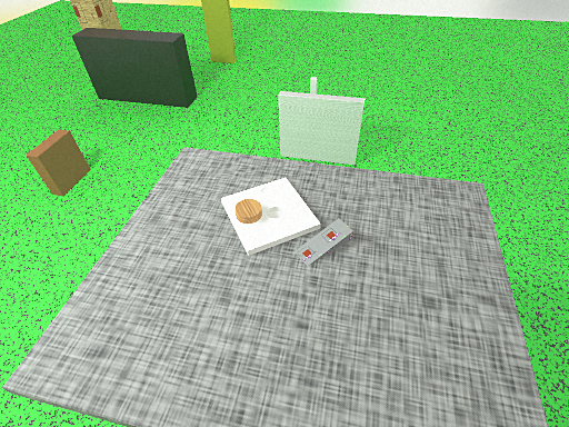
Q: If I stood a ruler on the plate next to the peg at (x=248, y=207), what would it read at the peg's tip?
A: 18 mm.
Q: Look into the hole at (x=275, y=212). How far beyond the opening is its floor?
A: 11 mm.
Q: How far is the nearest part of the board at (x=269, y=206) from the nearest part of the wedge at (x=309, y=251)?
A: 17 mm.
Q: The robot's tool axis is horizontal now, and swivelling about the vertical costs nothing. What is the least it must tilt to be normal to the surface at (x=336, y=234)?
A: 76 degrees.
